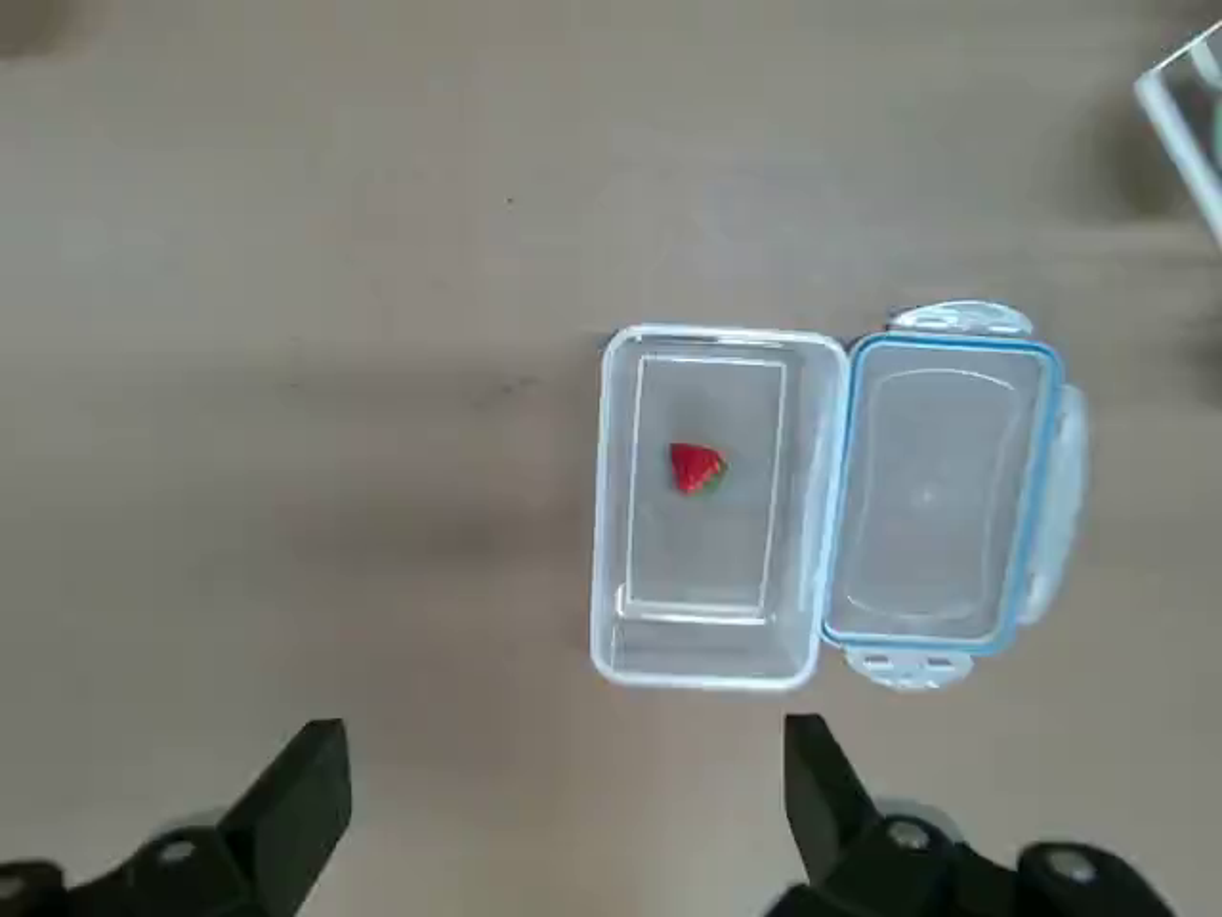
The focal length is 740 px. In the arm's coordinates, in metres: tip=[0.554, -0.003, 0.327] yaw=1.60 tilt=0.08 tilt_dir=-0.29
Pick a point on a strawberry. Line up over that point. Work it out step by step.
Strawberry: pixel (697, 469)
Spot straight below the gripper: (615, 447)
Error right in the image ≈ 0.052 m
Error up in the image ≈ -0.012 m
Image right, in the arm's axes = (cos(yaw), sin(yaw)) = (cos(1.60), sin(1.60)) = (-0.029, 1.000)
Image up, in the arm's axes = (-sin(yaw), cos(yaw)) = (-1.000, -0.029)
Move = error right × image right + error up × image up = 0.052 × (-0.029, 1.000) + (-0.012) × (-1.000, -0.029) = (0.010, 0.052) m
Goal = tip + move = (0.554, -0.003) + (0.010, 0.052) = (0.564, 0.049) m
Length of the move = √(0.010² + 0.052²) = 0.053 m
Lined up before the move (within 0.02 m)? 0.053 ≥ 0.02, so no
